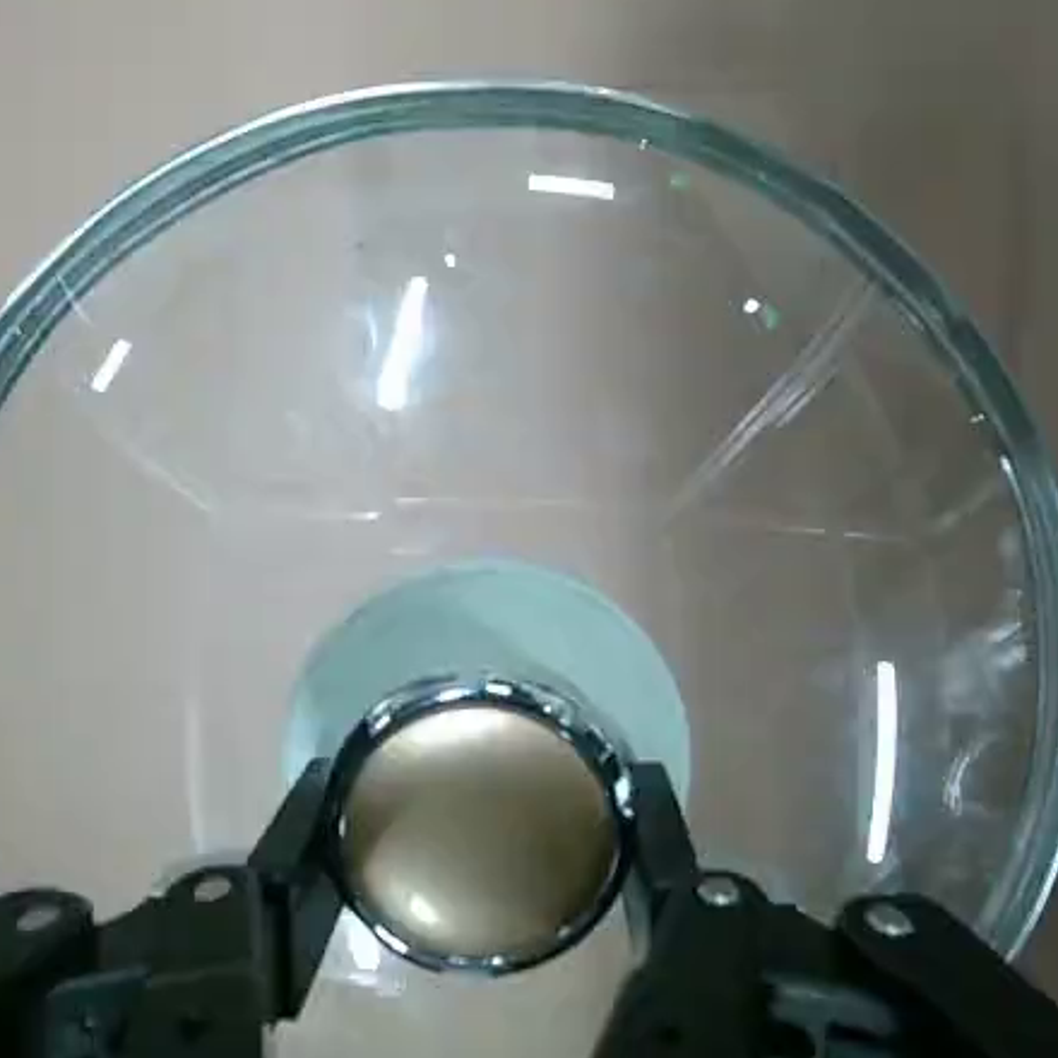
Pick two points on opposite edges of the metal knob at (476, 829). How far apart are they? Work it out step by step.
Real size ≈ 4.3 cm
Edge pixels: (465, 970), (488, 678)
Size in the image = sqrt((488 - 465)^2 + (970 - 678)^2) = 293 px
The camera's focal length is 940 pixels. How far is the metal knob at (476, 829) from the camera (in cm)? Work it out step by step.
Depth = focal length * real size / size in the image = 940 * 4.3 / 293 = 13.8 cm
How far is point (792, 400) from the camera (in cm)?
38.1
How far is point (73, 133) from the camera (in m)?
0.359
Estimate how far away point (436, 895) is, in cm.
13.5
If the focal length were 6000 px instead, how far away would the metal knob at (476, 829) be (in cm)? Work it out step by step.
Depth = focal length * real size / size in the image = 6000 * 4.3 / 293 = 88.1 cm
